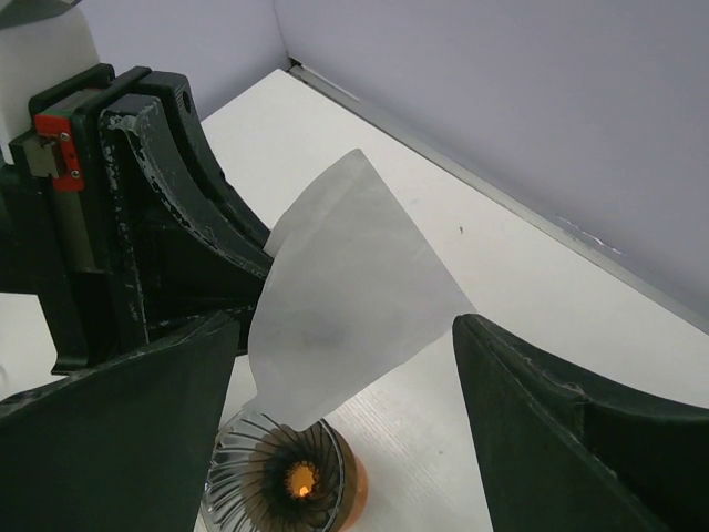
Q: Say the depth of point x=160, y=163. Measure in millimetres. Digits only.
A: 127
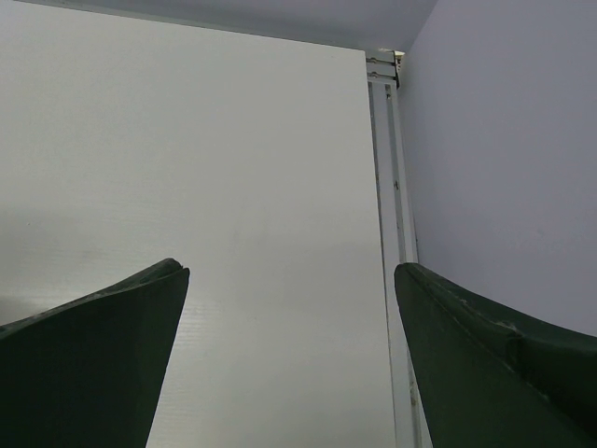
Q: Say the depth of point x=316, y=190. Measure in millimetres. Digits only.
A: 461
